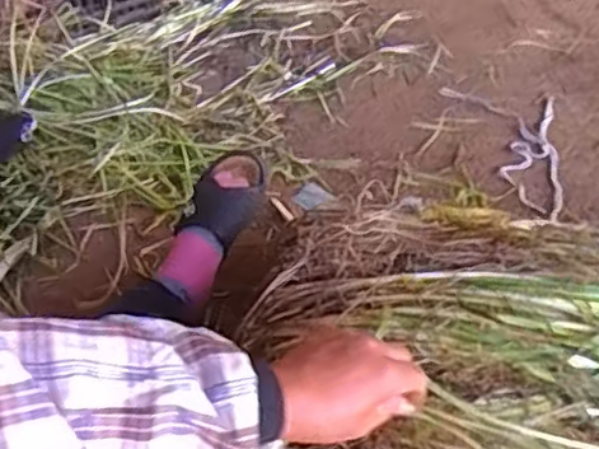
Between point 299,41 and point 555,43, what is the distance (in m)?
0.460

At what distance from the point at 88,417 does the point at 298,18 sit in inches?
46.62

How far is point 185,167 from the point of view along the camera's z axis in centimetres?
115.2

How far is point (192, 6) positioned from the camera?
4.705 feet

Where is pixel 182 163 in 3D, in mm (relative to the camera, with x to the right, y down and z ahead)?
(-183, -95, 1155)

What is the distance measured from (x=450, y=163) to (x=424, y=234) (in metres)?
0.524

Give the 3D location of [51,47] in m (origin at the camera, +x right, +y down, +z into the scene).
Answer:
(-0.397, -0.284, 1.164)

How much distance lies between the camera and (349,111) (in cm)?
128.5

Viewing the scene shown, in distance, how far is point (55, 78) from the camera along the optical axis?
116.7 cm

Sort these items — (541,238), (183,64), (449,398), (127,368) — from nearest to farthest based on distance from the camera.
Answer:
(127,368), (449,398), (541,238), (183,64)

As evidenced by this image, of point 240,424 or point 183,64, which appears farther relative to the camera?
point 183,64

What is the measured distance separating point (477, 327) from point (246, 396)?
9.05 inches

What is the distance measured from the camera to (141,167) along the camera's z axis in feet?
3.726

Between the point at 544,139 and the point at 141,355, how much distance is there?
0.933m

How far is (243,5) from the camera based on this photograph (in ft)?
4.818

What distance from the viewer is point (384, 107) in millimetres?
1294

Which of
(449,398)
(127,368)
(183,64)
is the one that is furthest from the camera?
(183,64)

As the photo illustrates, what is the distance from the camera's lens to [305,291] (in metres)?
0.708

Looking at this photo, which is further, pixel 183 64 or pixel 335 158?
pixel 183 64

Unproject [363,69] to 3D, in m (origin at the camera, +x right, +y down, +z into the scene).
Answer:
(0.111, -0.278, 1.360)

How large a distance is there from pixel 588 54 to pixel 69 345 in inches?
48.05

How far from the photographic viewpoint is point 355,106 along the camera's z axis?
129.2 cm

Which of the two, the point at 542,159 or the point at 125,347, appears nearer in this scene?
the point at 125,347
